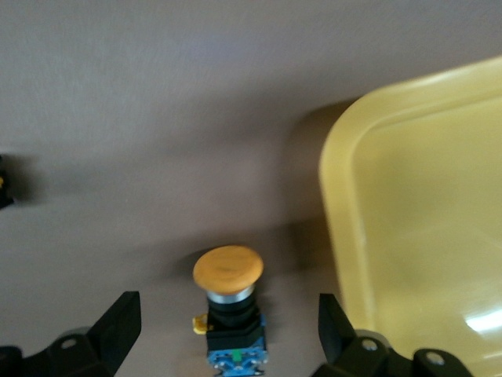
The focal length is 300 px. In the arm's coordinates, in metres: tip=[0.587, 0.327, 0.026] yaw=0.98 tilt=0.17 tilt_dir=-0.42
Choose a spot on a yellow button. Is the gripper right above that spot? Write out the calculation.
Yellow button: pixel (230, 303)
Spot straight below the gripper: (233, 298)
Gap right in the image ~ -0.002 m
Gap up in the image ~ -0.004 m
Image right, in the arm's axes = (cos(yaw), sin(yaw)) = (cos(0.98), sin(0.98)) = (0.557, 0.830)
Image up, in the arm's axes = (-sin(yaw), cos(yaw)) = (-0.830, 0.557)
Move = gap right * image right + gap up * image up = -0.002 * (0.557, 0.830) + (-0.004) * (-0.830, 0.557) = (0.002, -0.004) m
Target = tip + move = (0.587, 0.327) + (0.002, -0.004) = (0.589, 0.323) m
Distance to move = sqrt(0.002**2 + (-0.004)**2) = 0.004 m
Lined up (within 0.02 m)? 0.004 < 0.02, so yes
